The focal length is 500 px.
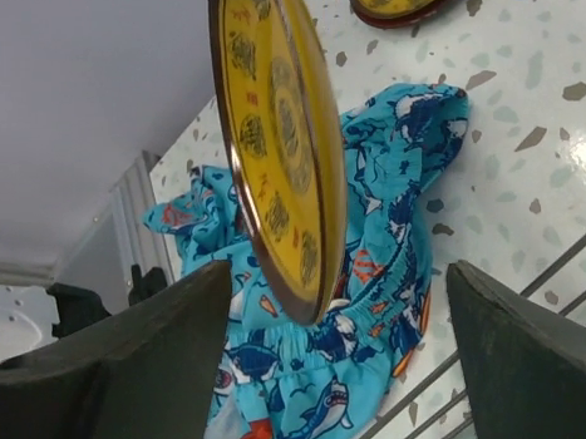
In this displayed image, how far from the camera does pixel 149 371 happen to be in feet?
0.305

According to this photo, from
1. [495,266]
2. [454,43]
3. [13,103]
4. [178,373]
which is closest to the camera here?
[178,373]

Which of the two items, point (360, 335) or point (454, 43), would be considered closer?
point (360, 335)

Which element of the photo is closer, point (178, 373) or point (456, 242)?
point (178, 373)

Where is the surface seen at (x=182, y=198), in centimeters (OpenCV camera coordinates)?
(-14.0, -2.7, 64.9)

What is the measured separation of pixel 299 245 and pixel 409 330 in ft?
0.652

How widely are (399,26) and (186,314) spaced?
413 millimetres

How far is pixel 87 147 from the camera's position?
0.715 meters

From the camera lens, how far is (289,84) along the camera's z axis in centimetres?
19.3

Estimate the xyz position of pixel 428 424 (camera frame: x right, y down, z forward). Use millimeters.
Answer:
(101, 153, 361)

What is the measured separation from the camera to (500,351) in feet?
0.325

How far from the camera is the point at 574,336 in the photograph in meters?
0.082

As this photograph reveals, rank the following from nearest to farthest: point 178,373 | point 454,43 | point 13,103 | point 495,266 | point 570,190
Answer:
point 178,373 → point 570,190 → point 495,266 → point 454,43 → point 13,103

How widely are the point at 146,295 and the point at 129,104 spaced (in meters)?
0.256

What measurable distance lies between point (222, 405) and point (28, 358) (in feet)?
1.171

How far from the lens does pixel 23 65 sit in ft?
1.958

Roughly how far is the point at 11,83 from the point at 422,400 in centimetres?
57.5

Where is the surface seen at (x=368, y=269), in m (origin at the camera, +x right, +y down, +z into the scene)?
(0.062, 0.040, 0.398)

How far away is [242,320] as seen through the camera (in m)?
0.455

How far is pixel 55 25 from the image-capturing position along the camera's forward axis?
570 millimetres

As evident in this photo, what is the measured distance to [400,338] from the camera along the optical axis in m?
0.376

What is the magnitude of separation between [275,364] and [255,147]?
215mm

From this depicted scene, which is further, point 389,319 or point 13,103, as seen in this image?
point 13,103
